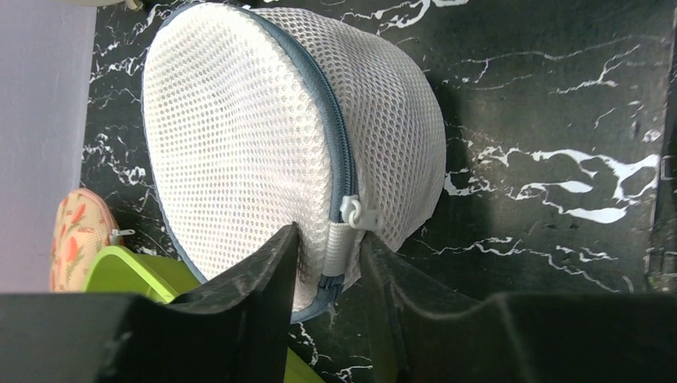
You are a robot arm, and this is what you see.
* **estimated depth of the point at [533, 279]:** 20.7 centimetres
* **the laundry bag at [264, 136] depth:** 15.4 centimetres
* **est. distance the laundry bag at [264, 136] to the point at [93, 187]:** 50.8 centimetres
* **estimated depth of the point at [216, 22]:** 14.9 centimetres
* **distance from camera to the point at [93, 187]:** 53.0 centimetres
* **camera-to-point at [364, 144] distance:** 14.4 centimetres
